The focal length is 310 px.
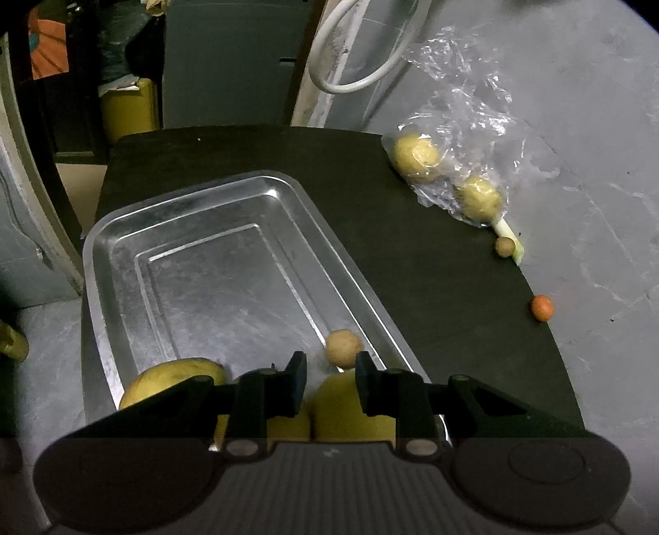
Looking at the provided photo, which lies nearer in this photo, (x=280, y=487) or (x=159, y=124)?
(x=280, y=487)

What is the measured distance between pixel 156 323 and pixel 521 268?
41.6cm

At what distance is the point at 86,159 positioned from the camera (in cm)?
104.6

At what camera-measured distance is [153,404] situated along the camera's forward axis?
72 millimetres

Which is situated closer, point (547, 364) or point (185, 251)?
point (185, 251)

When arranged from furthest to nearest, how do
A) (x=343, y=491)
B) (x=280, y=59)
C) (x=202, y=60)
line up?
1. (x=280, y=59)
2. (x=202, y=60)
3. (x=343, y=491)

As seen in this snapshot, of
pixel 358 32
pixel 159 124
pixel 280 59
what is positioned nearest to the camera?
pixel 358 32

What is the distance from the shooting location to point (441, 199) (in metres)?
0.354

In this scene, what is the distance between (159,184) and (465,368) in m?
0.337

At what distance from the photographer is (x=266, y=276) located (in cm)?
24.0

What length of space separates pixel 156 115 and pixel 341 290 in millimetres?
1498

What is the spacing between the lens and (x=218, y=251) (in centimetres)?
23.7

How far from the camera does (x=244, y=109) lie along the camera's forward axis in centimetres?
88.7

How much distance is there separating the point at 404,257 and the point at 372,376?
20.3 cm

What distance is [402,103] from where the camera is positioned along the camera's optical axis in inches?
20.28

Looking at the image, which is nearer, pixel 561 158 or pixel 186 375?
pixel 186 375

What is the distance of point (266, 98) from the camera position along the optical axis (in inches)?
34.44

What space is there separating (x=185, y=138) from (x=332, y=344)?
28.6 cm

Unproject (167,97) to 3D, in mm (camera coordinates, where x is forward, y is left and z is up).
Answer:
(741, 532, 607)

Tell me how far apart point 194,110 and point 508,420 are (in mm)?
1102

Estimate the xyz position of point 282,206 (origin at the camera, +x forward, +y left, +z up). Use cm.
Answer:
(27.8, 4.8, 7.5)

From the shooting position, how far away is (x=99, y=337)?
0.161 metres

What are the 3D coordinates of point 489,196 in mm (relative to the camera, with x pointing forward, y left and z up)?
(328, -190, 109)
